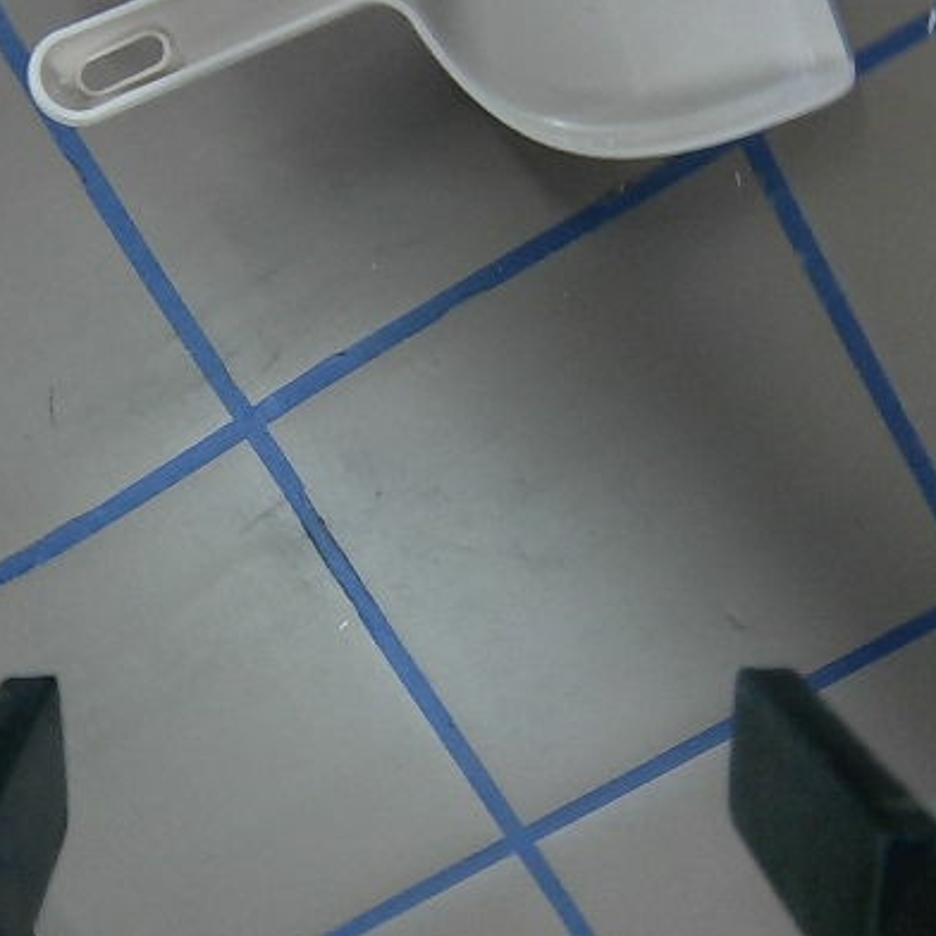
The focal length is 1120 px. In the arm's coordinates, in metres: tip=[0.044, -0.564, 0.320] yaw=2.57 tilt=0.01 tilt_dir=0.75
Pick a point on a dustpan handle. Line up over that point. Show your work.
Dustpan handle: pixel (213, 20)
Going straight down, the gripper lands at: (361, 340)
Error right in the image ~ -0.050 m
Error up in the image ~ 0.121 m
Image right, in the arm's axes = (cos(yaw), sin(yaw)) = (cos(2.57), sin(2.57)) = (-0.841, 0.541)
Image up, in the arm's axes = (-sin(yaw), cos(yaw)) = (-0.541, -0.841)
Move = error right * image right + error up * image up = -0.050 * (-0.841, 0.541) + 0.121 * (-0.541, -0.841) = (-0.023, -0.129) m
Target = tip + move = (0.044, -0.564) + (-0.023, -0.129) = (0.021, -0.693) m
Length of the move = sqrt((-0.023)**2 + (-0.129)**2) = 0.131 m
Already lined up (within 0.02 m)? 0.131 >= 0.02, so no
